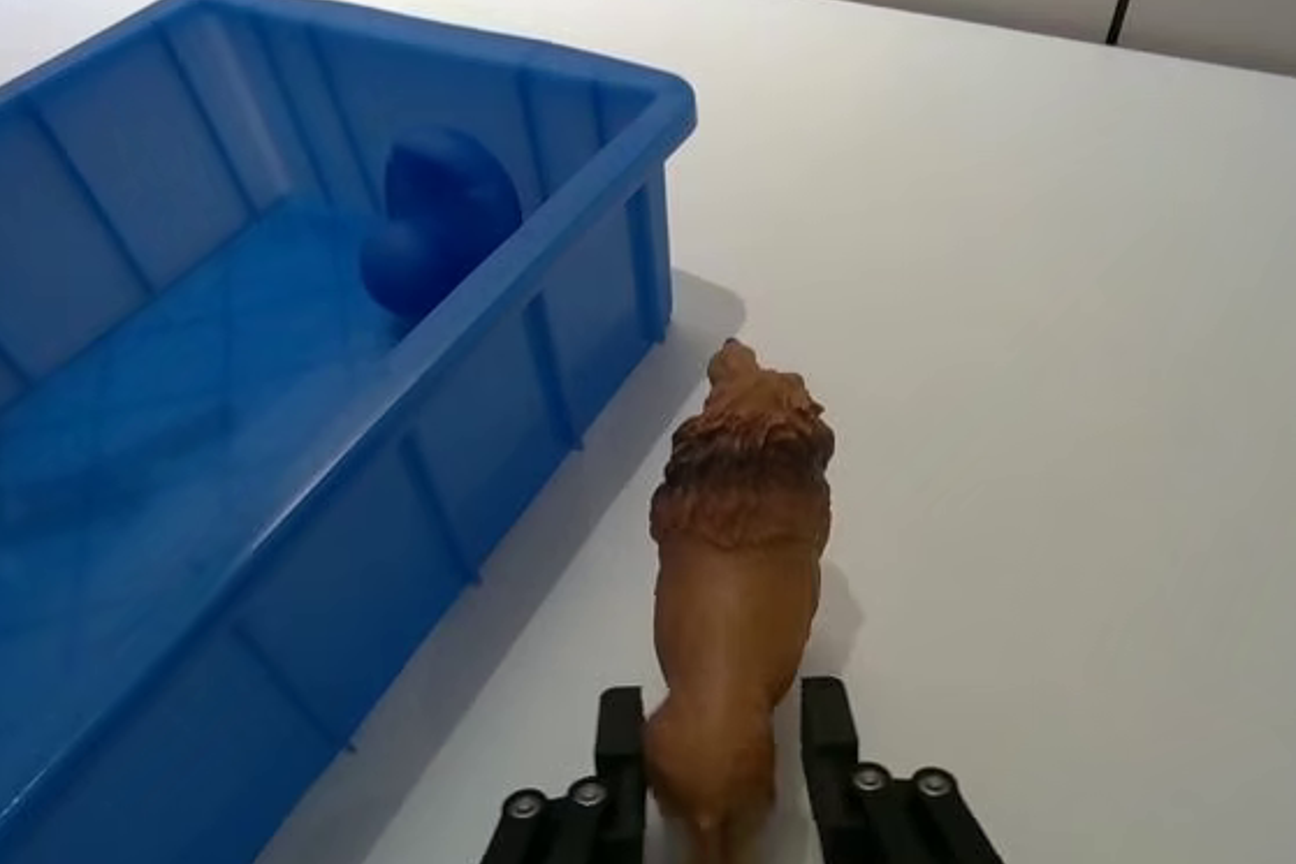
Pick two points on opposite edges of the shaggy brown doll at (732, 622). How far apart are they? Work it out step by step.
True span ≈ 2.9 cm
Endpoints: (655, 611), (808, 634)
Apparent span = sqrt((808 - 655)^2 + (634 - 611)^2) = 155 px
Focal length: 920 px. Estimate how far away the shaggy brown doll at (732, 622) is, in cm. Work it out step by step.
Distance = focal length * true span / apparent span = 920 * 2.9 / 155 = 17.2 cm
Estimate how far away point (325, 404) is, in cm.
26.0
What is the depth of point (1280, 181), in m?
0.313
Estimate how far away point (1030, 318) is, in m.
0.277
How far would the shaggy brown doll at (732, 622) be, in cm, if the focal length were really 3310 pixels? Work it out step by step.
Distance = focal length * true span / apparent span = 3310 * 2.9 / 155 = 61.9 cm
